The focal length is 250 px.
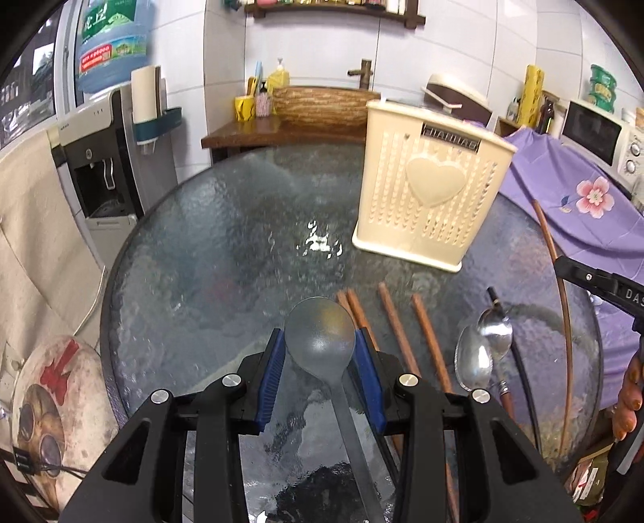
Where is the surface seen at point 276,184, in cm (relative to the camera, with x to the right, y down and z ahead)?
(-7.5, -14.5, 38.9)

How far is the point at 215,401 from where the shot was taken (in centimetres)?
6.5

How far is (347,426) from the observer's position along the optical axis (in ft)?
0.469

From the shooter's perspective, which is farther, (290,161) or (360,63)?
(360,63)

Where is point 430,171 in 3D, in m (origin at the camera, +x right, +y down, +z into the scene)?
(0.095, -0.087, 0.190)

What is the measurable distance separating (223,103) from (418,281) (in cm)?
94.1

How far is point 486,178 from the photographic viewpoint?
0.174 metres

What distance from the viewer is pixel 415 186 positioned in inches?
8.08

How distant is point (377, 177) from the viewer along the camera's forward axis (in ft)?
0.694

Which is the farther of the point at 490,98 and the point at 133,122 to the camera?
the point at 490,98

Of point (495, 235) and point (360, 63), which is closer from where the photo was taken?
point (495, 235)

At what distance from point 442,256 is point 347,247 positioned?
0.353 ft

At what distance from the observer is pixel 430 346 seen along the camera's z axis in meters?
0.184

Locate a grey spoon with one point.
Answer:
(319,336)

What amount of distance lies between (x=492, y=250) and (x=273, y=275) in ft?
0.999

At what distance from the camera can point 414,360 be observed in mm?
174

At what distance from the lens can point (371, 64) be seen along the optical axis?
2.596 feet

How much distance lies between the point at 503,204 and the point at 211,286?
58.4 cm
